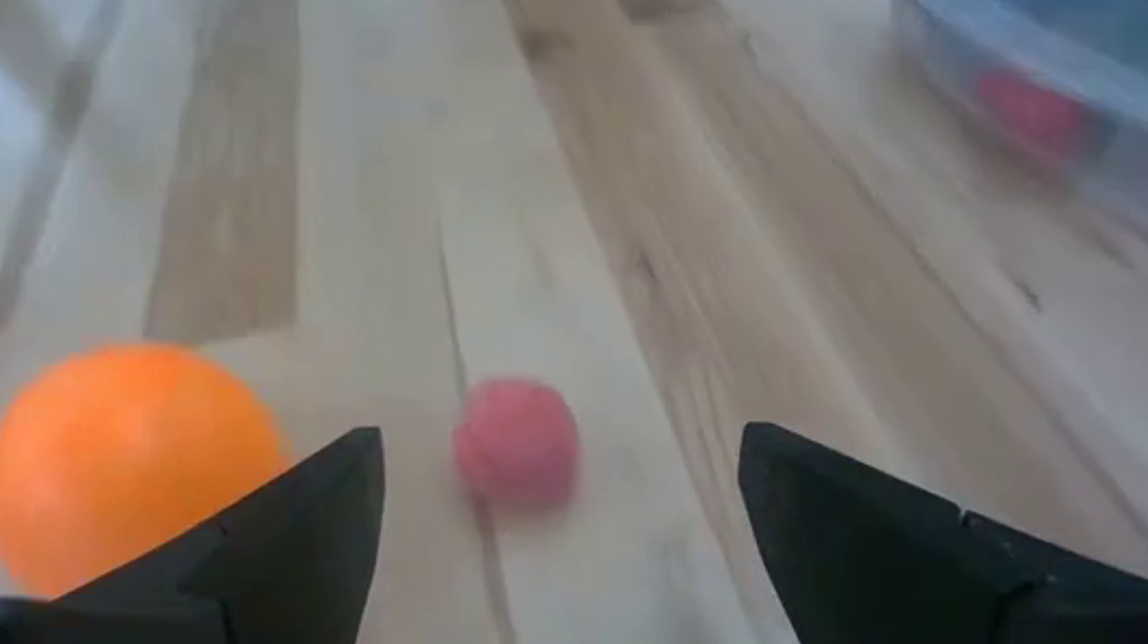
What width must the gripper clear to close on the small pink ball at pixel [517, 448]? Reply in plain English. It's about 25 mm across.
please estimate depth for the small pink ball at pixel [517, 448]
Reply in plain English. Close to 135 mm.
